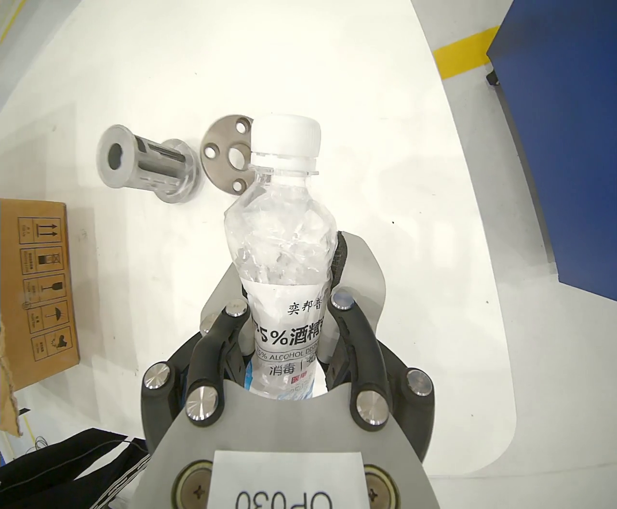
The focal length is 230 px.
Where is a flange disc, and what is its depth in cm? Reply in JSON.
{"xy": [221, 154], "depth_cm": 17.2}
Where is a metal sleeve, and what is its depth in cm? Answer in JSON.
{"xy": [145, 164], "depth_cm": 16.9}
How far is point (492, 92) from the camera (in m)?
0.56
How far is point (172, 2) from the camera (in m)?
0.21
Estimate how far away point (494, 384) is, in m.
0.14
